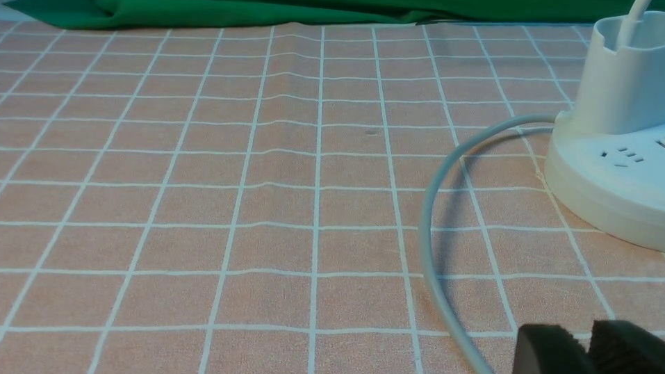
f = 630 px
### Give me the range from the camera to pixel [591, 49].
Approximately 14.8 inches

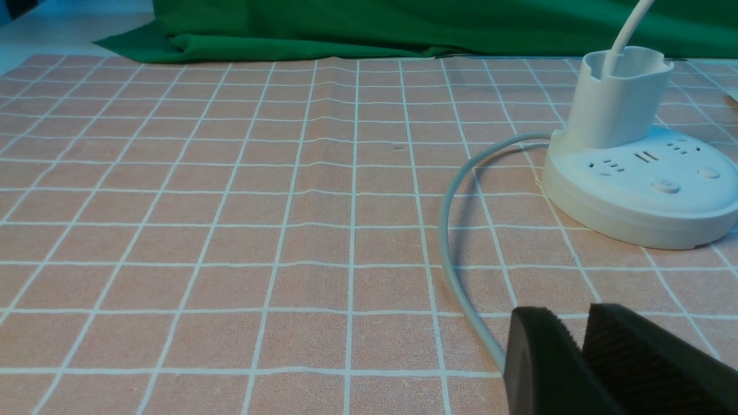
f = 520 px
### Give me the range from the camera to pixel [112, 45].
Approximately 24.9 inches

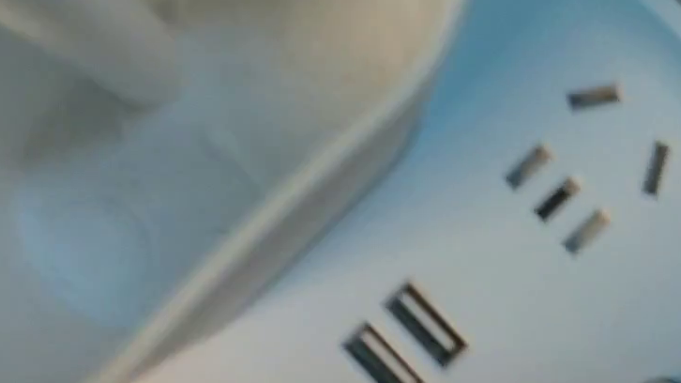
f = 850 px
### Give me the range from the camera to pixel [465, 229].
Approximately 4.4 inches

